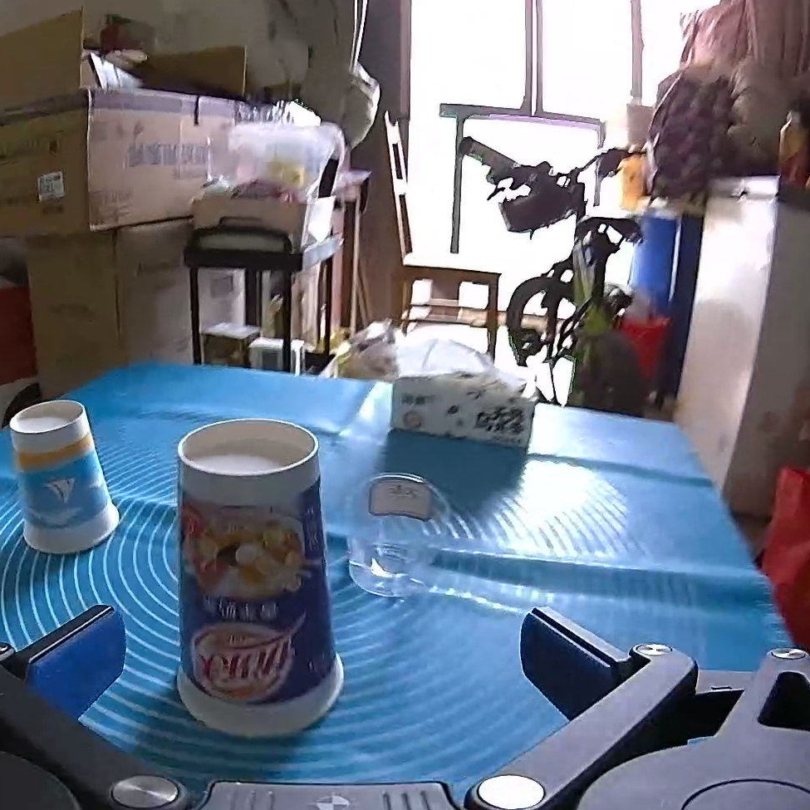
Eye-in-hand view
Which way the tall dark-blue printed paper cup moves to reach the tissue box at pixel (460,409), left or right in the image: right.
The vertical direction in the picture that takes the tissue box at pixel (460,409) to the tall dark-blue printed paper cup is down.
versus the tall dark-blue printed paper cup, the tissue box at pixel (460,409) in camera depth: farther
